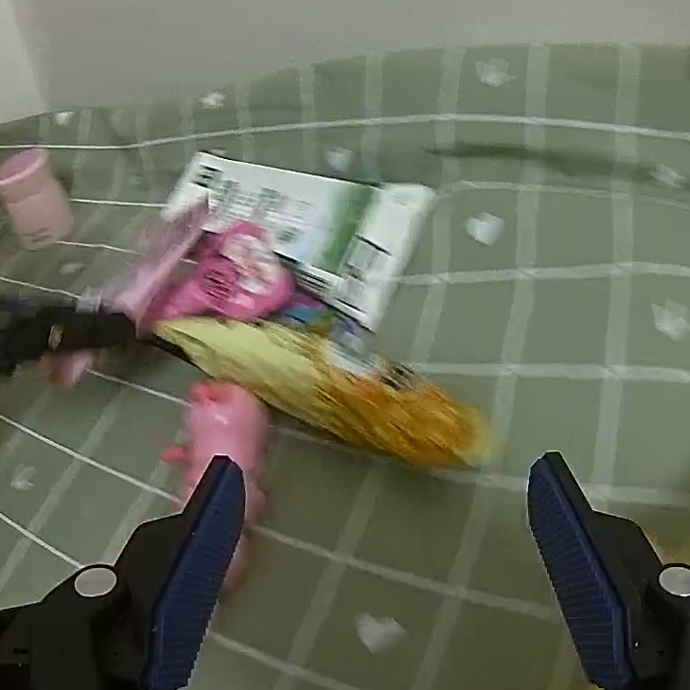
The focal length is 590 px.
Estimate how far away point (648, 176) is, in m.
0.267
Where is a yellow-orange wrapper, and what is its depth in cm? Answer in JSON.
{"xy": [345, 396], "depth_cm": 22.4}
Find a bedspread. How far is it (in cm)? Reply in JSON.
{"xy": [574, 301], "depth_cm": 24.7}
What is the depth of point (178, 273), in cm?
25.7
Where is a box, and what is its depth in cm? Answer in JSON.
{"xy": [327, 224], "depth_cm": 29.9}
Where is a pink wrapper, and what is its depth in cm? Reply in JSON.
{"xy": [166, 262], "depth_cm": 24.4}
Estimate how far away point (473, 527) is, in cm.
21.2
